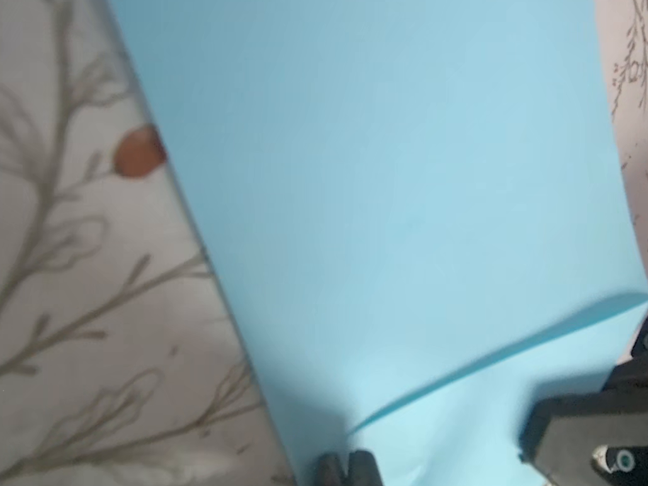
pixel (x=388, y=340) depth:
9.1 cm
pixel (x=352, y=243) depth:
8.0 cm
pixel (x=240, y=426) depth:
8.1 cm
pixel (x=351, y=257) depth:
8.1 cm
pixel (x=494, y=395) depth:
10.6 cm
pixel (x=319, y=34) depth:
6.6 cm
